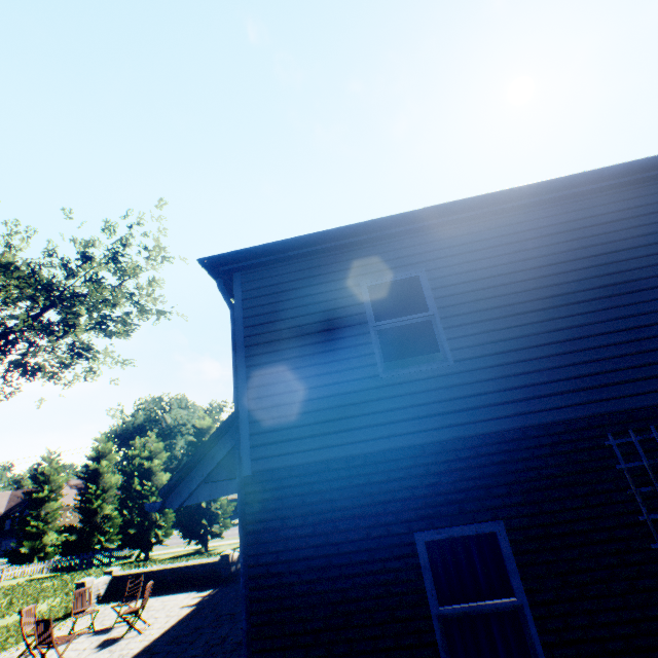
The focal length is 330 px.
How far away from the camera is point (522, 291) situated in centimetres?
482

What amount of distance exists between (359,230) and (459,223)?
1670 millimetres

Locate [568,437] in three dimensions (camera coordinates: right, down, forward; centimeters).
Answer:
(295, 134, 406)

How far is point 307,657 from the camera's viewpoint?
3666 millimetres

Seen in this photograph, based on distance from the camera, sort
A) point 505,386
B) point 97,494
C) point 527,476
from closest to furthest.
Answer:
point 527,476
point 505,386
point 97,494

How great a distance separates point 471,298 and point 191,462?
4.69 metres

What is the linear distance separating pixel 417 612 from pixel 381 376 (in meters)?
2.68

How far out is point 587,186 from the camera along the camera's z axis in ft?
16.8

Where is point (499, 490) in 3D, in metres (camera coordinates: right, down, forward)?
(2.05, 1.95, 3.97)

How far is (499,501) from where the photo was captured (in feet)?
12.9

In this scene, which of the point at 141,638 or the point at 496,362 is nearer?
the point at 496,362

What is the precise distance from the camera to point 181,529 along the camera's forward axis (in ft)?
92.7

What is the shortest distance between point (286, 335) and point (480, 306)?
9.65ft

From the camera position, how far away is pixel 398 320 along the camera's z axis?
495 centimetres

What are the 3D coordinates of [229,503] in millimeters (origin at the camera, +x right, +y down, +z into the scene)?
(-9014, 15833, 29891)

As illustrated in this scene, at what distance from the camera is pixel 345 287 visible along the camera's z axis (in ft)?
17.4

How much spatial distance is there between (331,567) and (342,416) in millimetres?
1754

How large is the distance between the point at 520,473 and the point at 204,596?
12518 mm

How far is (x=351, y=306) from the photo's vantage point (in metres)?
5.15

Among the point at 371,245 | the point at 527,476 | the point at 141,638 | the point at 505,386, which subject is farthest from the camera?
the point at 141,638

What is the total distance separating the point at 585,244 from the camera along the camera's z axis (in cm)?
494

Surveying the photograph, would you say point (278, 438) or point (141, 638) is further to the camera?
point (141, 638)

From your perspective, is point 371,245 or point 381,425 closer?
point 381,425
